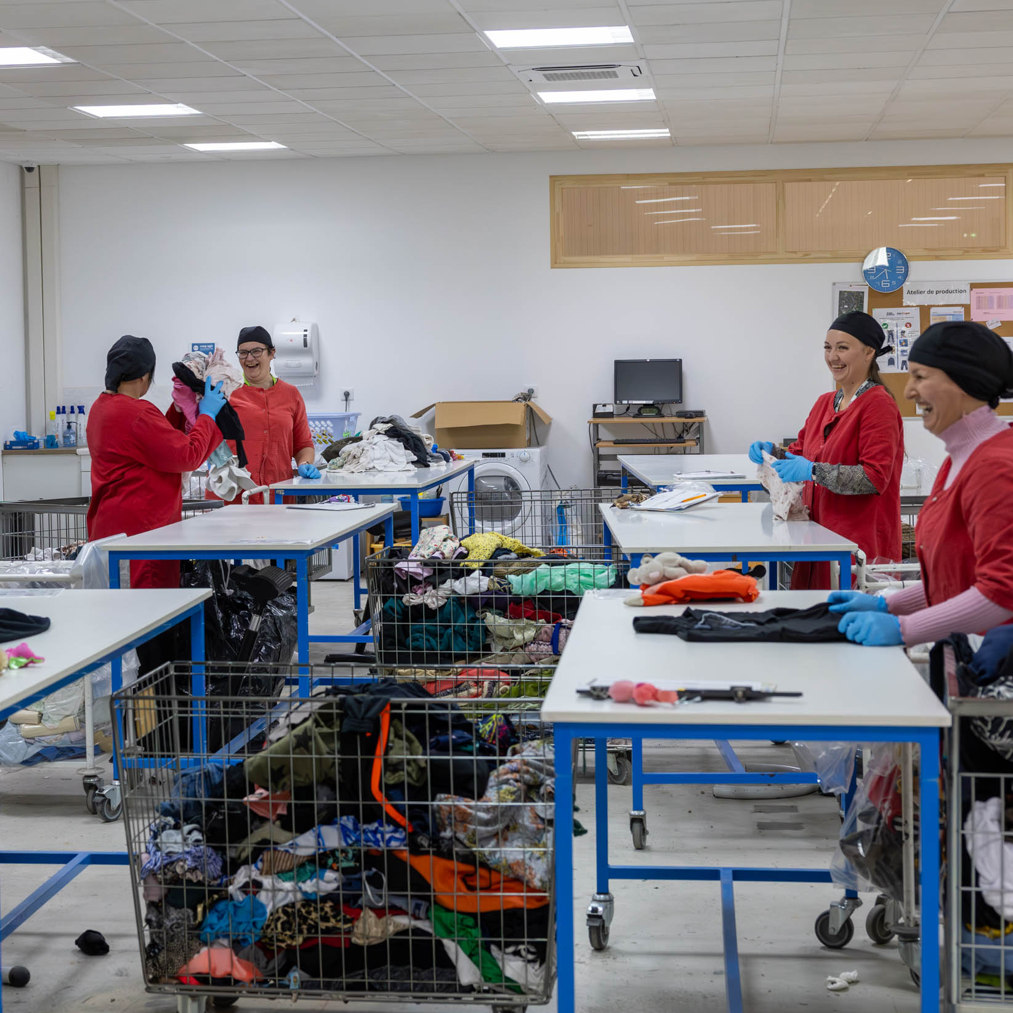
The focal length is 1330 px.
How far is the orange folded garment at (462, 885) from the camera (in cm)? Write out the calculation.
Opposite edges: (394, 855), (545, 892)
Physical size: about 28.8 cm
Apparent size = sqrt((545 - 394)^2 + (892 - 855)^2) = 155 px
Depth = focal length * physical size / apparent size = 1330 * 28.8 / 155 = 247.1 cm
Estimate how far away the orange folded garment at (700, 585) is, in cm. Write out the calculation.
Opposite edges: (643, 590), (756, 585)
Physical size: about 26.5 cm
Apparent size = sqrt((756 - 643)^2 + (590 - 585)^2) = 113 px
Depth = focal length * physical size / apparent size = 1330 * 26.5 / 113 = 311.9 cm
